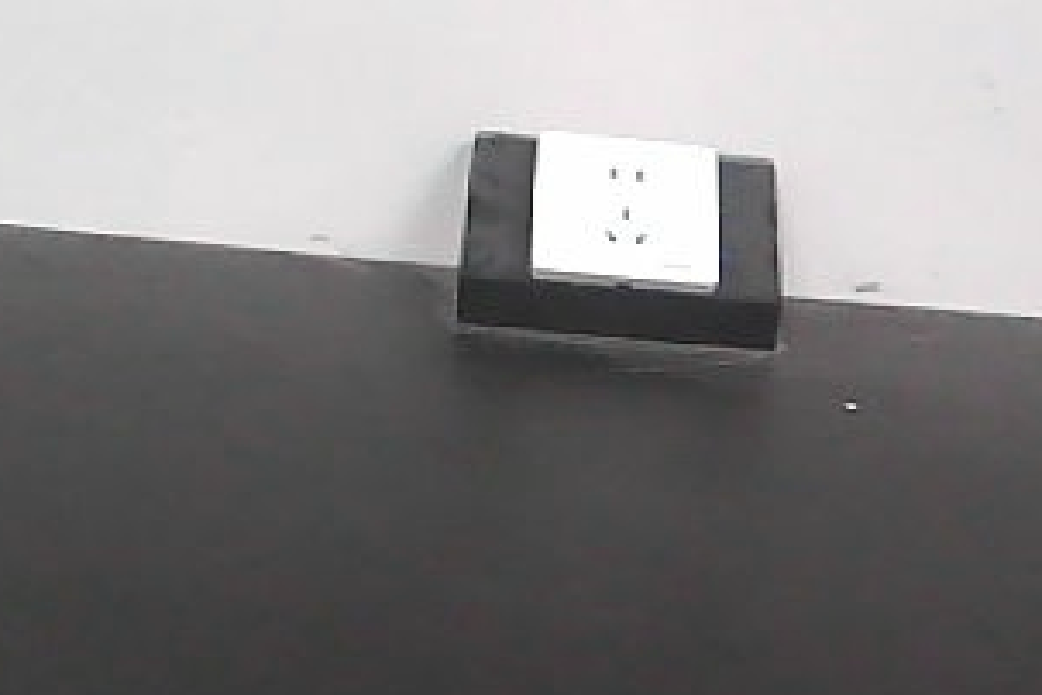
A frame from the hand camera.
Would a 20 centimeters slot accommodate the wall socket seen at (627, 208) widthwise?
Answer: Yes
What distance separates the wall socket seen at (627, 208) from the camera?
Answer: The wall socket seen at (627, 208) sits about 780 millimeters away.
